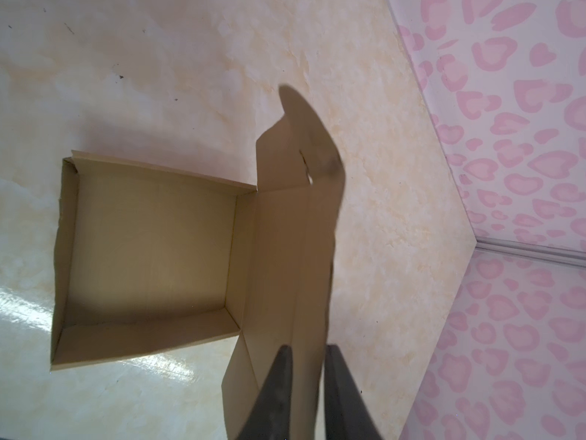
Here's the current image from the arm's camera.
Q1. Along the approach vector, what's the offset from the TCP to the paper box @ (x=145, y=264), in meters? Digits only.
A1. 0.142

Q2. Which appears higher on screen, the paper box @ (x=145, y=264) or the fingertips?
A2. the paper box @ (x=145, y=264)

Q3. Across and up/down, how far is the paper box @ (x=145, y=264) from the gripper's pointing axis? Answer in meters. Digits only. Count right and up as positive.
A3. (-0.165, -0.066)

